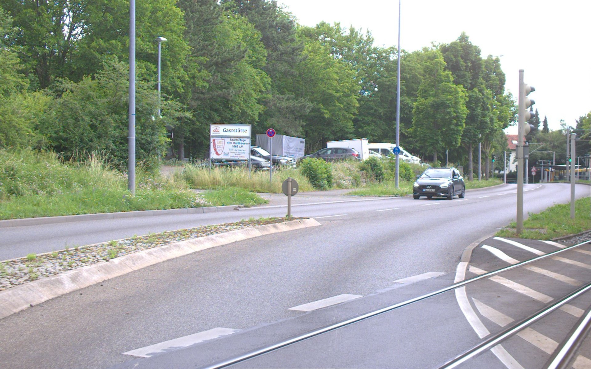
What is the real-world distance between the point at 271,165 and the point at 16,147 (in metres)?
18.9

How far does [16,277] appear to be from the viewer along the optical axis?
11.5 metres

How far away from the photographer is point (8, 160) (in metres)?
31.0

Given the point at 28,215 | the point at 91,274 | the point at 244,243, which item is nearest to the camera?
the point at 91,274

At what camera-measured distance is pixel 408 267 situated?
1574 cm

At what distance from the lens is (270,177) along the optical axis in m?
50.1

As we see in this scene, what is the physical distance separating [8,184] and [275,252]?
47.4 feet

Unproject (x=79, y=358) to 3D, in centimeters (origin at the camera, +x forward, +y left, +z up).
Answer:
(788, 160, -132)

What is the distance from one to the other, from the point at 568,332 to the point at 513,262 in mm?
6996

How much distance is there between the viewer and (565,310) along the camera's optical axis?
1153 cm

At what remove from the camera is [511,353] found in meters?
8.68

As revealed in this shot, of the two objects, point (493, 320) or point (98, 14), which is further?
point (98, 14)

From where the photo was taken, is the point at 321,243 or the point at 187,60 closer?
the point at 321,243

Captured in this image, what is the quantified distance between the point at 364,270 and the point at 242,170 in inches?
1426

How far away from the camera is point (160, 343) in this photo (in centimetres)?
865

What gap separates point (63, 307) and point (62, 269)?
2.13m

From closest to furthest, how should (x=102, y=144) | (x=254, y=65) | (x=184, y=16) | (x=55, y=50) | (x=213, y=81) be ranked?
(x=102, y=144), (x=55, y=50), (x=184, y=16), (x=213, y=81), (x=254, y=65)

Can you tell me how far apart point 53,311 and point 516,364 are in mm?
4479

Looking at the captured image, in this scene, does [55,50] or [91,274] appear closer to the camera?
[91,274]

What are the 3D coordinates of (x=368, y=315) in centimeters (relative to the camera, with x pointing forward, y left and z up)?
(1057, -75, -135)

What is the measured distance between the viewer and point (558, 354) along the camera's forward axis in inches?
344

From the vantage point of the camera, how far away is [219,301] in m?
11.3

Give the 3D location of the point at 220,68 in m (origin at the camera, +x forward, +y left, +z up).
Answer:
(74.58, 5.14, 7.89)
